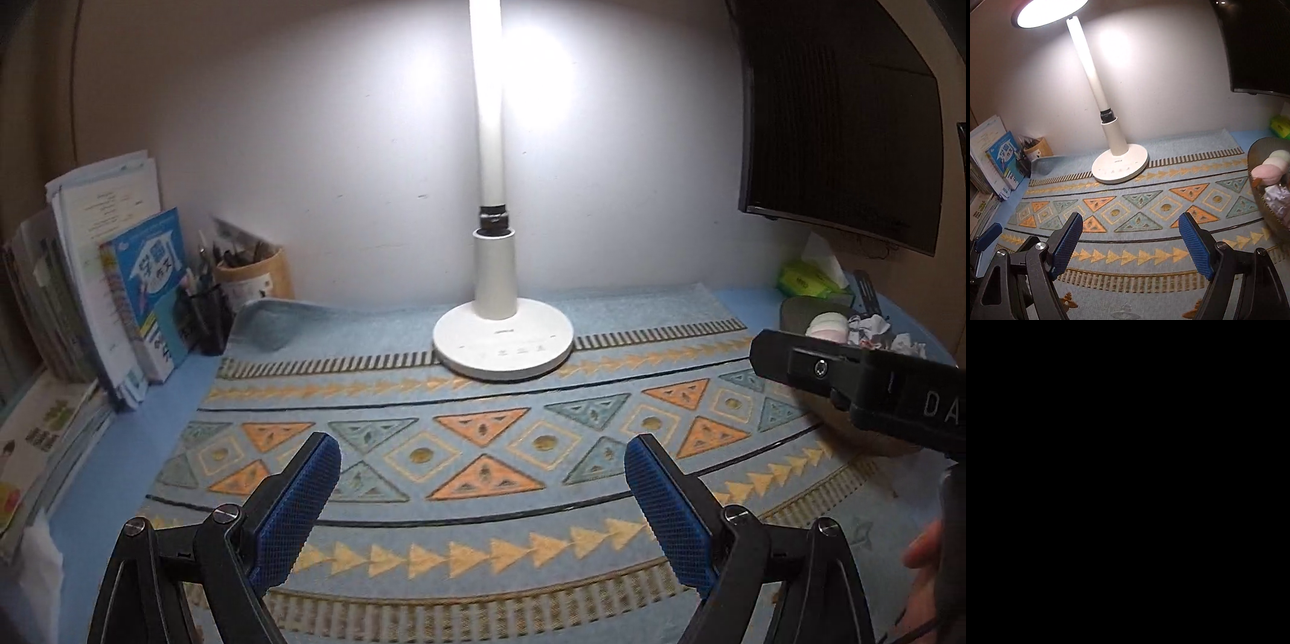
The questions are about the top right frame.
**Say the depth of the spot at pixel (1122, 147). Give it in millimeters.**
Roughly 412mm.

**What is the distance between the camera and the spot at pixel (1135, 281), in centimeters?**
Roughly 16.4cm.

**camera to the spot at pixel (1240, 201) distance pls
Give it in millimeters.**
Roughly 218mm.

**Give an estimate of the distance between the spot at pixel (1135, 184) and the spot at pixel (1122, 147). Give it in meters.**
Roughly 0.123m.

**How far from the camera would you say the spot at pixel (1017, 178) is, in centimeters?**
Roughly 50.5cm.

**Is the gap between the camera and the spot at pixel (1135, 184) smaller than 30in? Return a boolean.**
True

